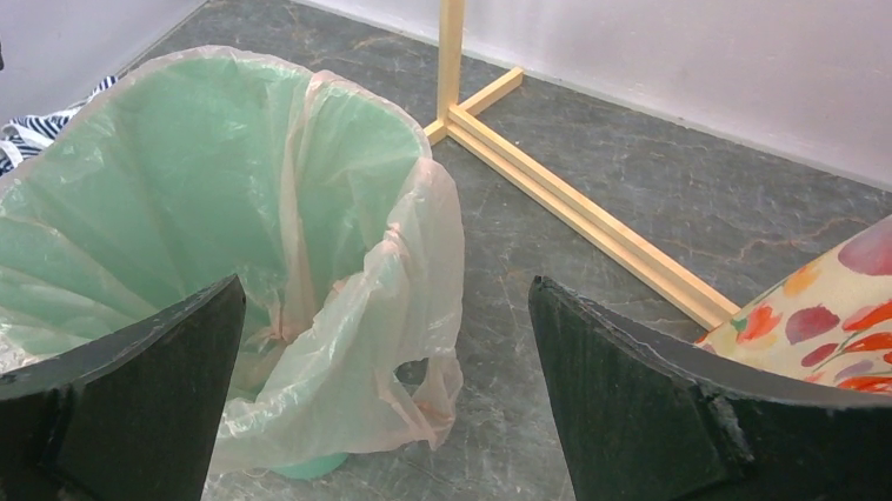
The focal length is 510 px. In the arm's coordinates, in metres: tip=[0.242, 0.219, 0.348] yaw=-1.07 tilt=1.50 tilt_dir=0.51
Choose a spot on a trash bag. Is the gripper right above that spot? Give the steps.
Trash bag: at (235, 166)
Spot straight below the gripper: (410, 480)
Error right in the picture ≈ -0.125 m
Error up in the picture ≈ 0.190 m
Picture right, in the arm's axes = (cos(yaw), sin(yaw)) = (cos(-1.07), sin(-1.07)) = (0.480, -0.877)
Picture up, in the arm's axes = (-sin(yaw), cos(yaw)) = (0.877, 0.480)
Move = error right * picture right + error up * picture up = -0.125 * (0.480, -0.877) + 0.190 * (0.877, 0.480) = (0.107, 0.201) m
Goal = tip + move = (0.242, 0.219) + (0.107, 0.201) = (0.349, 0.420) m
Distance to move = sqrt(0.107^2 + 0.201^2) = 0.228 m
Lined up (within 0.02 m)? 0.228 >= 0.02, so no
